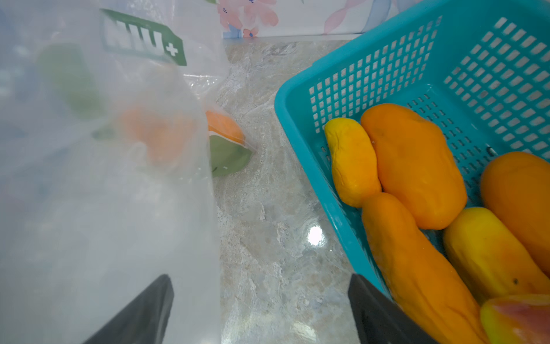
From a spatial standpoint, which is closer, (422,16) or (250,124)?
(422,16)

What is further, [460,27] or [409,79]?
[409,79]

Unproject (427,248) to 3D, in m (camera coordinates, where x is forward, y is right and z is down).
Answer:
(0.194, 0.143, 0.068)

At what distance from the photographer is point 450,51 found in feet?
0.879

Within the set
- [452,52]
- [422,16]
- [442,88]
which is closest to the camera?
[422,16]

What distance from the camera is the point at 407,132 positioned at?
0.242 metres

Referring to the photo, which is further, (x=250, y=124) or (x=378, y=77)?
(x=250, y=124)

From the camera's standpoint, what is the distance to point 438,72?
0.956ft

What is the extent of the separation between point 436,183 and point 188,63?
26.3cm

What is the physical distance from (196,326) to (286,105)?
0.996 feet

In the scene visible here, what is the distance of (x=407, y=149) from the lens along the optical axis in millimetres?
232

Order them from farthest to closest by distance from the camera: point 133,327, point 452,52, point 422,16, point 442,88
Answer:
point 442,88
point 452,52
point 422,16
point 133,327

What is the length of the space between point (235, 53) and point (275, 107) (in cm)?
27.5

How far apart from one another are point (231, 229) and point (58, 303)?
0.337 metres

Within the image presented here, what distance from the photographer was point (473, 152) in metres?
0.273

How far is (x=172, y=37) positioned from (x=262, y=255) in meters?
0.255

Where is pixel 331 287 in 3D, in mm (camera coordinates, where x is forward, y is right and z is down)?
(253, 71, 137)

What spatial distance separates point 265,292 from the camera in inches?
10.45

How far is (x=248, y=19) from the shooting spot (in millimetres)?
415

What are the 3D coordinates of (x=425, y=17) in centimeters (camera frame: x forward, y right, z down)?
(23.8, 17.2, -16.6)

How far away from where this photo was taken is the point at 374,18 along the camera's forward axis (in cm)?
36.6

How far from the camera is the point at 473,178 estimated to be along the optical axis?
0.264 m

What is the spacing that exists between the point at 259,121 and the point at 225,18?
0.822ft
